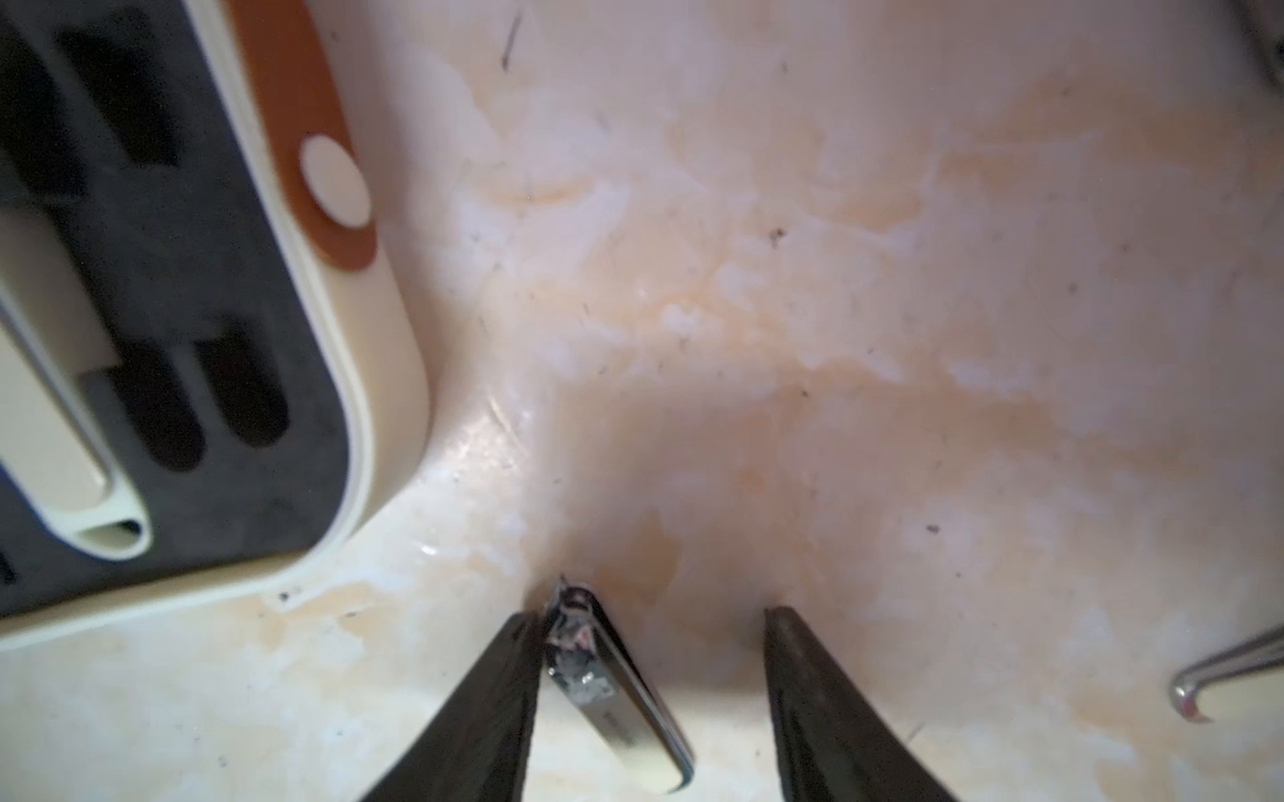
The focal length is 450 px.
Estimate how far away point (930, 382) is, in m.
0.088
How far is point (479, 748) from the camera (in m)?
0.070
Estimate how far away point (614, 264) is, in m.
0.083
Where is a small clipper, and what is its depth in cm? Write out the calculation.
Pixel: (595, 675)
Edges: (579, 710), (639, 673)
Size in pixels = √((639 − 579)² + (710 − 673)²) = 70 px
Real size ≈ 1.4 cm
Depth = focal length × real size / size in pixels = 450 × 1.4 / 70 = 9.0 cm
